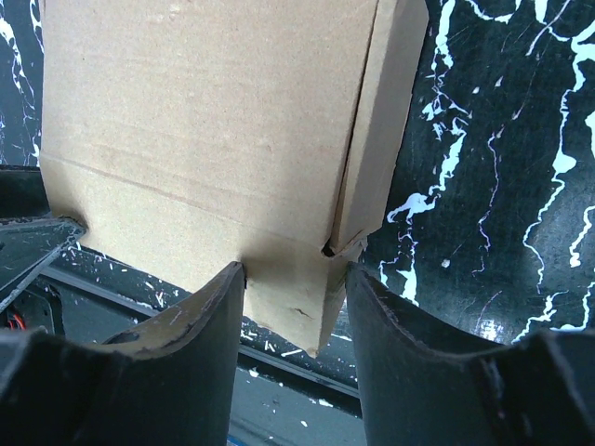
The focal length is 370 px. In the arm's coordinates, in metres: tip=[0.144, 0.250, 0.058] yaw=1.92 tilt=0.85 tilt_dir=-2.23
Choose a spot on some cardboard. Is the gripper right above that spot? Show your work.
Cardboard: pixel (219, 132)
Spot straight below the gripper: (296, 274)
Error right in the picture ≈ -0.024 m
Error up in the picture ≈ 0.057 m
Picture right, in the arm's axes = (cos(yaw), sin(yaw)) = (cos(1.92), sin(1.92)) = (-0.342, 0.940)
Picture up, in the arm's axes = (-sin(yaw), cos(yaw)) = (-0.940, -0.342)
Move = error right · picture right + error up · picture up = -0.024 · (-0.342, 0.940) + 0.057 · (-0.940, -0.342) = (-0.045, -0.042) m
Target = tip + move = (0.144, 0.250) + (-0.045, -0.042) = (0.099, 0.208) m
Length of the move = √((-0.045)² + (-0.042)²) = 0.062 m
Lined up (within 0.02 m)? 0.062 ≥ 0.02, so no
